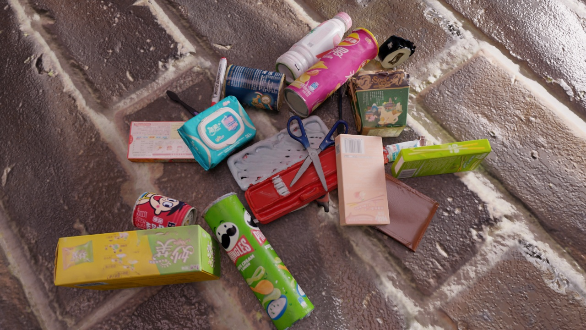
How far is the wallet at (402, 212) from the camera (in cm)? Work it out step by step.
Opposite edges: (385, 176), (438, 206)
Actual span across the line of sight ≈ 11.0 cm
Apparent span = sqrt((438 - 385)^2 + (206 - 176)^2) = 61 px
Focal length ≈ 420 px
Depth = focal length * actual span / apparent span = 420 * 11.0 / 61 = 75.7 cm
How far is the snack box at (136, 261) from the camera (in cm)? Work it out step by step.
Opposite edges: (54, 266), (219, 250)
Actual span across the line of sight ≈ 26.3 cm
Apparent span = sqrt((219 - 54)^2 + (266 - 250)^2) = 166 px
Depth = focal length * actual span / apparent span = 420 * 26.3 / 166 = 66.5 cm
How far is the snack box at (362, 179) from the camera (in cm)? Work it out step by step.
Opposite edges: (359, 135), (365, 225)
Actual span across the line of sight ≈ 15.6 cm
Apparent span = sqrt((365 - 359)^2 + (225 - 135)^2) = 90 px
Depth = focal length * actual span / apparent span = 420 * 15.6 / 90 = 72.8 cm
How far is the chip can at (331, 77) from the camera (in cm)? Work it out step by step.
Opposite edges: (290, 108), (373, 35)
Actual span across the line of sight ≈ 21.8 cm
Apparent span = sqrt((373 - 290)^2 + (108 - 35)^2) = 111 px
Depth = focal length * actual span / apparent span = 420 * 21.8 / 111 = 82.5 cm
